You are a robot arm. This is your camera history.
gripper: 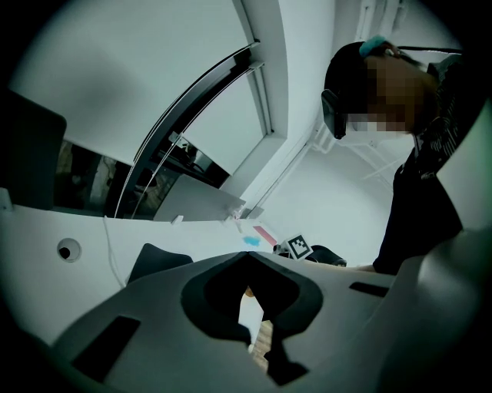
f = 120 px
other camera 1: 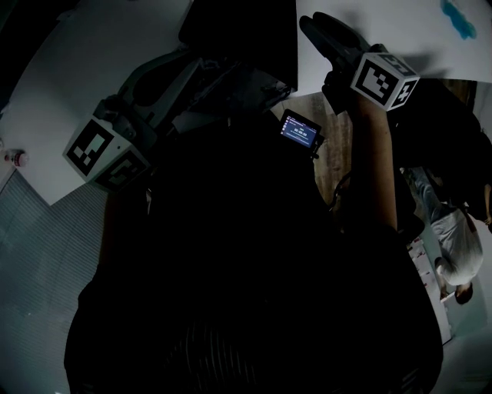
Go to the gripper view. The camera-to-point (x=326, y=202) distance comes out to 147 cm.
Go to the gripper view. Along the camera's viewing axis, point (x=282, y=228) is 153 cm out.
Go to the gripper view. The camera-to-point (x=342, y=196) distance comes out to 143 cm.
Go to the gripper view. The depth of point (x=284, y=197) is 157 cm.
